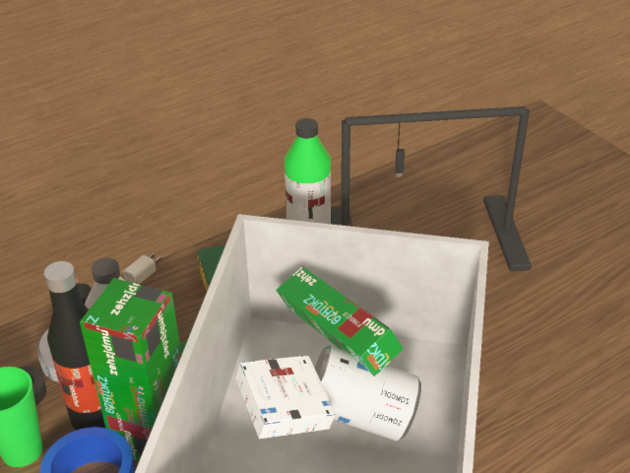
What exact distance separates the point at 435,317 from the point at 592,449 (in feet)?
0.788

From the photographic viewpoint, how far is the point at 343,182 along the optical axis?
4.137ft

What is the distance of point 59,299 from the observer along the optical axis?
968 mm

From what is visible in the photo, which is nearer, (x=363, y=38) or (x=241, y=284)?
(x=241, y=284)

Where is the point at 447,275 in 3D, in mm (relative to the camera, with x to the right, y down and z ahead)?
(159, 47, 1116)

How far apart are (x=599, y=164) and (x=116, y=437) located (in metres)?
0.881

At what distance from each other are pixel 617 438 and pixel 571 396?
0.242ft

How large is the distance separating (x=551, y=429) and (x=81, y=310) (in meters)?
0.552

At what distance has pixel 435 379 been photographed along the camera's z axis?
1.142 meters

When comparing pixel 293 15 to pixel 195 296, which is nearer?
pixel 195 296

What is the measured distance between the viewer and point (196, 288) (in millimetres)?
1277

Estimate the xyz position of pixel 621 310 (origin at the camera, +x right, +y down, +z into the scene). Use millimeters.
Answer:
(406, 98, 1232)

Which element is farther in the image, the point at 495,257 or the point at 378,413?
the point at 495,257

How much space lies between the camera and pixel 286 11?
3.546 m

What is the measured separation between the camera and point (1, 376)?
40.62 inches

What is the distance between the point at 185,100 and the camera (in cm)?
307.0

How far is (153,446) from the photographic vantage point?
0.865 meters
